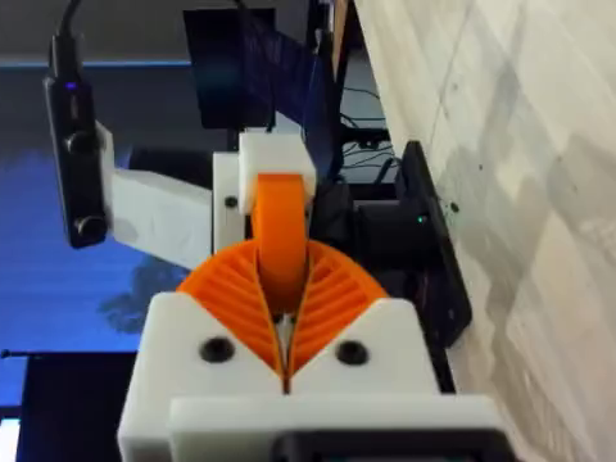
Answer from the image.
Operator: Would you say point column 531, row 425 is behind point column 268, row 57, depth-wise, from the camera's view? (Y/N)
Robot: N
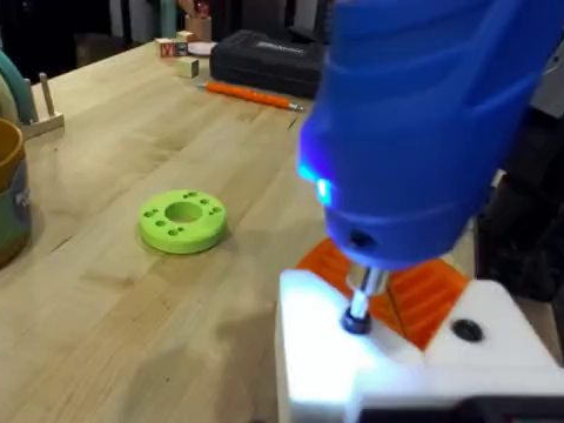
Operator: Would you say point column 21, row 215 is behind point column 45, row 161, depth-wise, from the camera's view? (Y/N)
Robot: N
